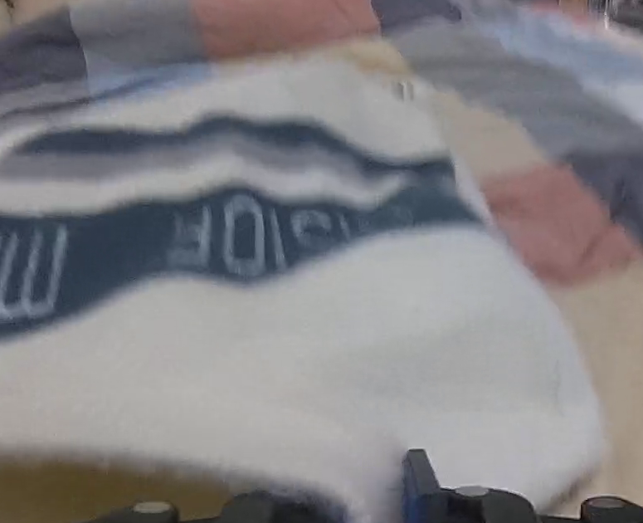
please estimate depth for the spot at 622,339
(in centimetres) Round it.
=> around 31 centimeters
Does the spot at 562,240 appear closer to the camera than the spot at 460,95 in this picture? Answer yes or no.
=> yes
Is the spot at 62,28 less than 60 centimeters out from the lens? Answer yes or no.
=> no
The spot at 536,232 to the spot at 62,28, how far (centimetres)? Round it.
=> around 70 centimeters
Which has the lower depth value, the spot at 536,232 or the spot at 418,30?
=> the spot at 536,232
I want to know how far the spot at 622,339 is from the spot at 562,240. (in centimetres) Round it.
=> around 10 centimeters
